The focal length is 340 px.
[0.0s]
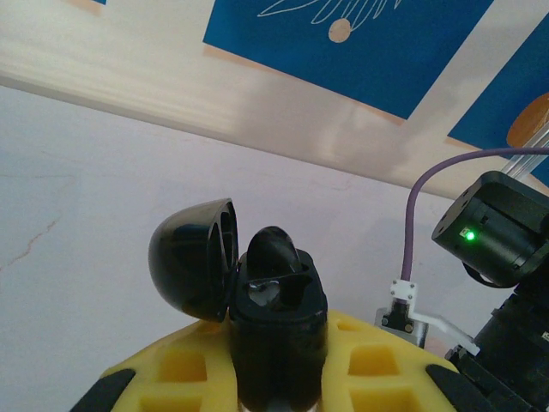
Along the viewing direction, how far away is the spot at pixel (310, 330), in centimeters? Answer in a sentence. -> It's about 6.5 cm away.
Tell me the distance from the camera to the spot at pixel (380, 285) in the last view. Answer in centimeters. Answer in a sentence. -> The camera is 44.2 cm from the spot at pixel (380, 285) in the last view.
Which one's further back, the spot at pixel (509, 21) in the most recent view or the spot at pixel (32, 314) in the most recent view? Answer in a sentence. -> The spot at pixel (509, 21) in the most recent view is further away.
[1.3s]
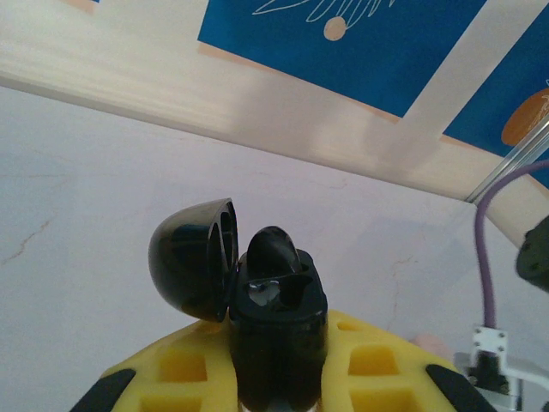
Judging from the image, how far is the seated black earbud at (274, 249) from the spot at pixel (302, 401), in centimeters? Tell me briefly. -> Approximately 3.3 cm.
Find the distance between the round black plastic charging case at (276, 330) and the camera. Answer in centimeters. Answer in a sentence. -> The depth is 6.2 cm.
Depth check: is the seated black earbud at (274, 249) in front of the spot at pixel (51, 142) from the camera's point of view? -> yep
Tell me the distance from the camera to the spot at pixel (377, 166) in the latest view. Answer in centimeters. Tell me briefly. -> Roughly 73.3 cm from the viewpoint.
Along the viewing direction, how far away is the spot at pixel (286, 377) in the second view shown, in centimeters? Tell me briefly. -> Close to 6.7 cm.
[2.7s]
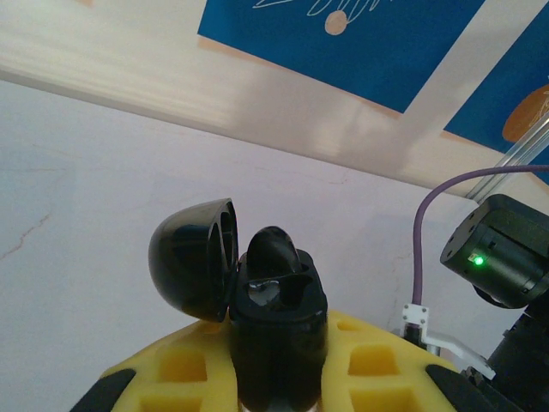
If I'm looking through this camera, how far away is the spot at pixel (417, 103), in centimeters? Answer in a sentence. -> It's about 65.4 cm away.
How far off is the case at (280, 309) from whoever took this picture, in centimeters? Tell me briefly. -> About 6.7 cm.
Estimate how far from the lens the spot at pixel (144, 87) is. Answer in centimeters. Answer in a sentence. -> I'd estimate 49.2 cm.
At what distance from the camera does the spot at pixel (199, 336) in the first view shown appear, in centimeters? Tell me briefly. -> Roughly 7.4 cm.
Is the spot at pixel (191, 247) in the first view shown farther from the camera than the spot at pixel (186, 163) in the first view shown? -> nope
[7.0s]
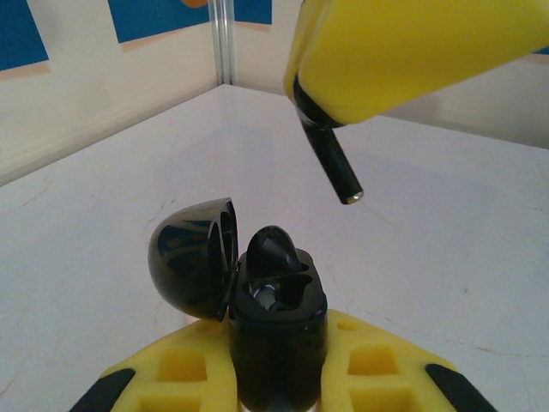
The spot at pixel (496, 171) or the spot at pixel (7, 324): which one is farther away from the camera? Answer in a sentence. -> The spot at pixel (496, 171), it's more distant.
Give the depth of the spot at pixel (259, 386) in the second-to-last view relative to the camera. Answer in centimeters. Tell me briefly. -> 6.5 cm from the camera.
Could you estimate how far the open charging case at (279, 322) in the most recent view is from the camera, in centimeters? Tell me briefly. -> Looks like 6.0 cm.
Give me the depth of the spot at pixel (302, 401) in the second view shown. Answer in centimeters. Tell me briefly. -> 6.9 cm or so.
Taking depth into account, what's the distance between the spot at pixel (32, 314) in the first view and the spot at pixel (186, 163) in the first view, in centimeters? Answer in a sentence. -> They're about 26.5 cm apart.
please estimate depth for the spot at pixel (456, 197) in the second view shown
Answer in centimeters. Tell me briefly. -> Maybe 89.8 cm.
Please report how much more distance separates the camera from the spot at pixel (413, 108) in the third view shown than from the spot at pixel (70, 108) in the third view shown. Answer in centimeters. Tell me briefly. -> Just about 22.9 cm.
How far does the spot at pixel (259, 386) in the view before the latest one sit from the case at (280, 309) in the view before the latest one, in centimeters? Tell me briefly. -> Looks like 1.5 cm.
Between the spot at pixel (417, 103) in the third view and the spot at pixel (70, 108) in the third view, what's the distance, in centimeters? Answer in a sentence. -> The distance is about 58.9 cm.
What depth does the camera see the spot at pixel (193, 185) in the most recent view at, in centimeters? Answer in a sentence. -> Its depth is about 45.4 cm.
